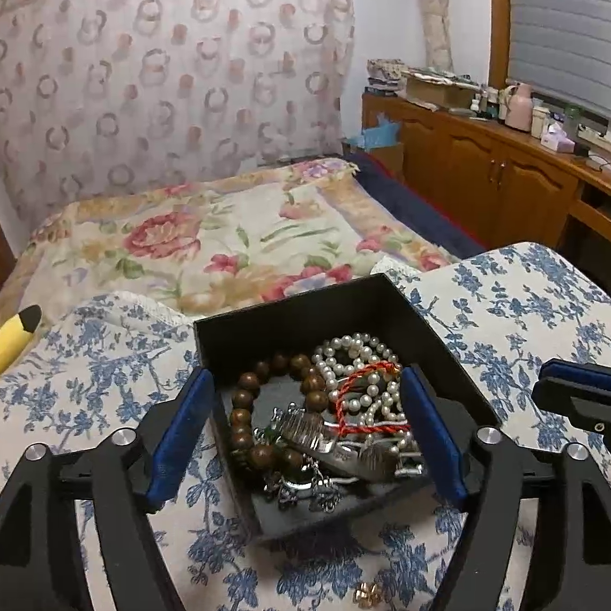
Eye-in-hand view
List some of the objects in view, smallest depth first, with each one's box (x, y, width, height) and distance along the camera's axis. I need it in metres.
brown wooden bead bracelet: [229, 352, 102, 121]; 0.149 m
silver hair comb: [275, 408, 122, 74]; 0.163 m
red braided cord: [336, 361, 74, 76]; 0.172 m
black open box: [195, 274, 305, 267]; 0.199 m
white pearl necklace: [312, 333, 94, 93]; 0.225 m
pink thermos bottle: [505, 83, 28, 49]; 1.183 m
cardboard box: [406, 76, 71, 32]; 1.369 m
blue plastic bag: [347, 114, 53, 38]; 1.703 m
cardboard box: [366, 144, 39, 38]; 1.751 m

